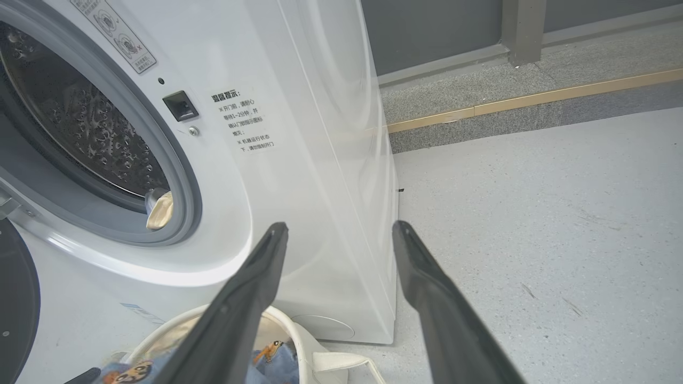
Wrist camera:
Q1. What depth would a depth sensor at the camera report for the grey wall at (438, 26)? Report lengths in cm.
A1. around 85.5cm

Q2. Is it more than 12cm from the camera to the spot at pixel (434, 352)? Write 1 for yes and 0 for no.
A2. 0

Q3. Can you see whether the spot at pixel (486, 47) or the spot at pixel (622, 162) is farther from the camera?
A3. the spot at pixel (486, 47)

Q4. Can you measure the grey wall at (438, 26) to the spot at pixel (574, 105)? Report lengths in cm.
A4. around 47.3cm

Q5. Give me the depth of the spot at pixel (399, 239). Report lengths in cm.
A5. around 9.7cm

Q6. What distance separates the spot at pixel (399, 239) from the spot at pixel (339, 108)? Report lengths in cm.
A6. around 21.3cm

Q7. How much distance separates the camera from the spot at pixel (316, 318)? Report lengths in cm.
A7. around 41.0cm

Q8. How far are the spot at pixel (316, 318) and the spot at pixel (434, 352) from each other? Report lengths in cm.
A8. around 38.1cm

